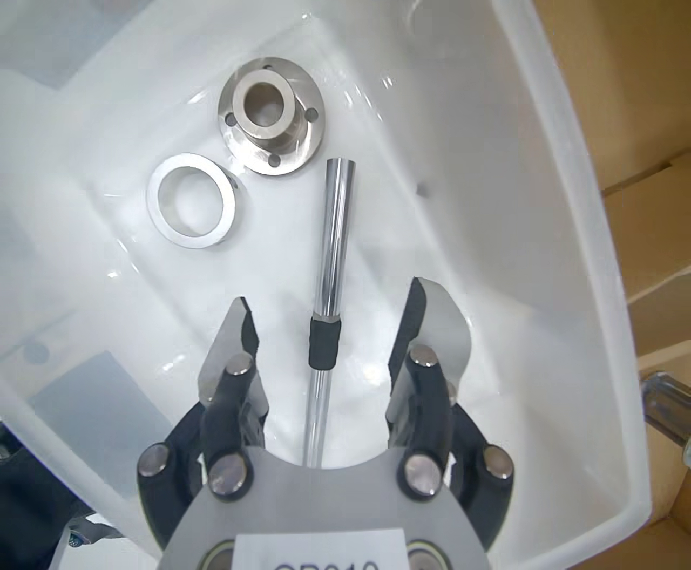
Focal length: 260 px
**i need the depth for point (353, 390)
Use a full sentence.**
Relative to the camera, point (353, 390) sits at a depth of 7.5 inches.

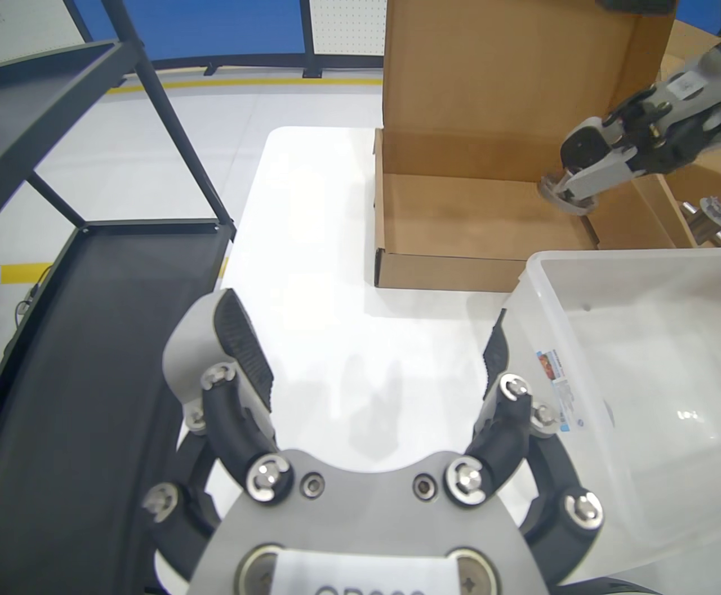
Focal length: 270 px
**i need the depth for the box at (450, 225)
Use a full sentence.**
Relative to the camera, the box at (450, 225) sits at a depth of 13.9 inches.

